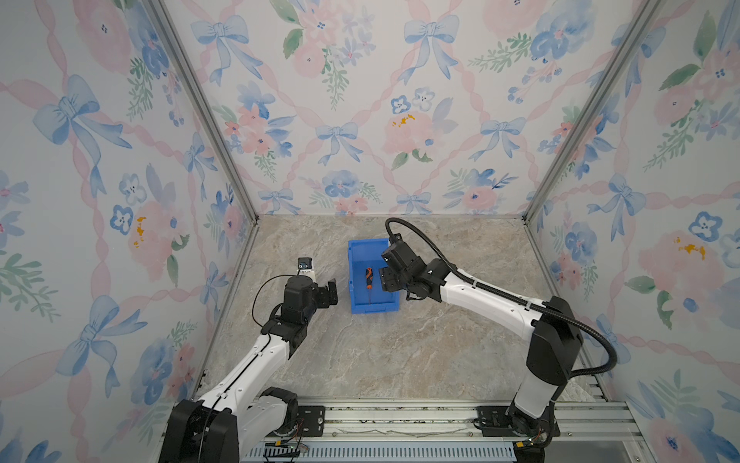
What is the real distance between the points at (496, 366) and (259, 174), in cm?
104.4
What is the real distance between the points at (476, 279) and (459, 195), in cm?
70.3
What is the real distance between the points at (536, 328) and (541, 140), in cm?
80.3
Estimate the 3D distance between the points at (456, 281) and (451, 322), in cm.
41.6
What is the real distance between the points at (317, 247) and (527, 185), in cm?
86.2
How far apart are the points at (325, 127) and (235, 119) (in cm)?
28.9
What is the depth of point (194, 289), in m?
0.858
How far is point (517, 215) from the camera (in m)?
1.255
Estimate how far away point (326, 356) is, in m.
0.864
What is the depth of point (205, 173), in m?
0.923
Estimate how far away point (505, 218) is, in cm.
122.4
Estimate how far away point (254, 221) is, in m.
1.250
